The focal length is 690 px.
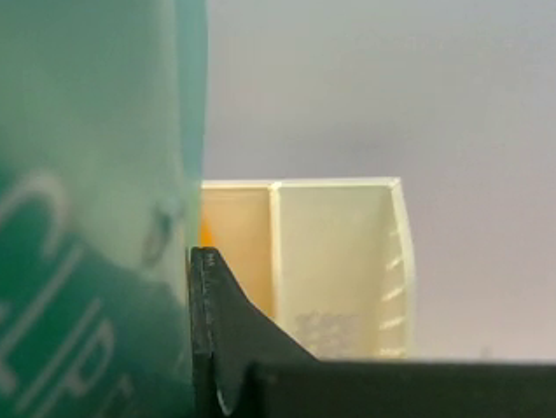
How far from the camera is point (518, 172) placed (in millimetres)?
484

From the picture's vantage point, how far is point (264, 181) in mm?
487

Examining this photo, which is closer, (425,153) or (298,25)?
(298,25)

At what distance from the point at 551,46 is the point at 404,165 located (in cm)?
11.7

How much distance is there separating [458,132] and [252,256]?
160 millimetres

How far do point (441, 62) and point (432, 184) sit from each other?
96 millimetres

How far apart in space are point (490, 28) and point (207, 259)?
33.6 centimetres

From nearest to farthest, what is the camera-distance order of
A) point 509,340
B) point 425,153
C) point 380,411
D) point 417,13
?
point 380,411, point 417,13, point 425,153, point 509,340

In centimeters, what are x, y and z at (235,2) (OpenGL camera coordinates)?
(-2.6, 12.3, -40.4)

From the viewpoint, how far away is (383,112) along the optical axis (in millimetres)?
456

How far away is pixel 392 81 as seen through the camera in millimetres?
440

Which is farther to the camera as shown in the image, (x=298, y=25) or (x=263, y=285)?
(x=263, y=285)

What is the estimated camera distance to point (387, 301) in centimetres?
47.3

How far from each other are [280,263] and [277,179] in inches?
2.38

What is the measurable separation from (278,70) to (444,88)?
0.343ft

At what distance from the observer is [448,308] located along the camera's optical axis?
57.4cm

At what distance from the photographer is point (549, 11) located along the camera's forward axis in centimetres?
40.8

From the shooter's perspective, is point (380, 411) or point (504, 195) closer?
point (380, 411)

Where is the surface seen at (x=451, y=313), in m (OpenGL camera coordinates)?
(0.139, -0.085, -0.579)

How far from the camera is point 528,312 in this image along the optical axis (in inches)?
22.56

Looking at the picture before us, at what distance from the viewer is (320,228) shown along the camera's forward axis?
1.561 ft

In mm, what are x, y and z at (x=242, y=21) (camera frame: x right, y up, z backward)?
(-22, 114, -412)

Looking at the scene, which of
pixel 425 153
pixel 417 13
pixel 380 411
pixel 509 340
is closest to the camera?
pixel 380 411
